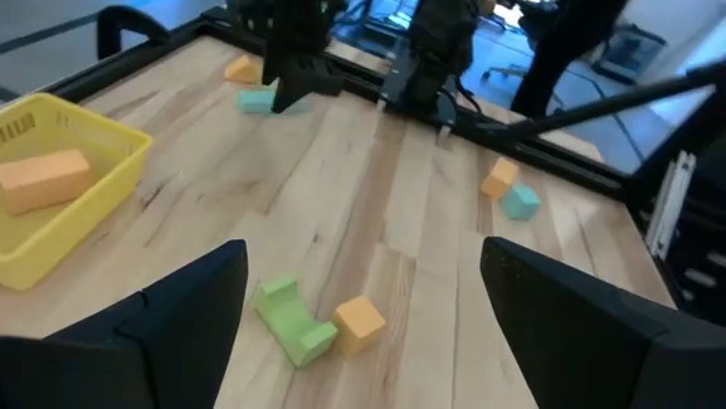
Work out how far the green block at <296, 321> is from the camera's viewpoint. Give it in centimetres. Answer in JSON.
Answer: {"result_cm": 30.6}
The orange cube at <360, 319>: how wide? Give it in centimetres. Answer in JSON.
Answer: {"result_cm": 3.7}
What depth does the camera see the orange cube at <360, 319> at? Give it in centimetres. Answer in JSON.
Answer: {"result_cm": 30.7}
